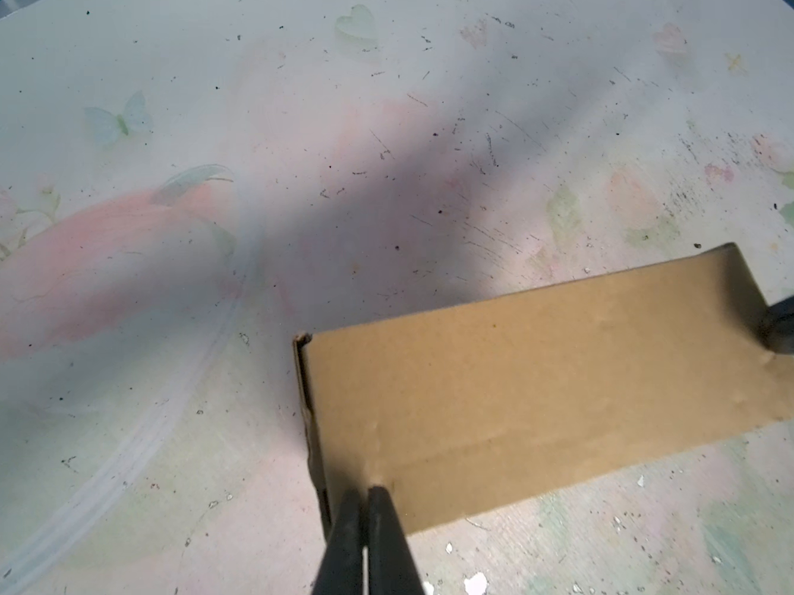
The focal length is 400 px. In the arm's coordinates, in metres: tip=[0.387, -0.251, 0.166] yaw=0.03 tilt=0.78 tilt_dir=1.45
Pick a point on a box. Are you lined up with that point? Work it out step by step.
Box: pixel (536, 385)
Spot straight below the gripper: (321, 446)
Offset right in the picture ≈ 0.051 m
Offset up in the picture ≈ 0.025 m
Picture right, in the arm's axes = (cos(yaw), sin(yaw)) = (cos(0.03), sin(0.03)) = (1.000, 0.030)
Picture up, in the arm's axes = (-sin(yaw), cos(yaw)) = (-0.030, 1.000)
Move = offset right × picture right + offset up × picture up = 0.051 × (1.000, 0.030) + 0.025 × (-0.030, 1.000) = (0.050, 0.027) m
New position = tip + move = (0.387, -0.251) + (0.050, 0.027) = (0.437, -0.224) m
Length of the move = √(0.050² + 0.027²) = 0.057 m
Lined up (within 0.02 m)? 0.057 ≥ 0.02, so no
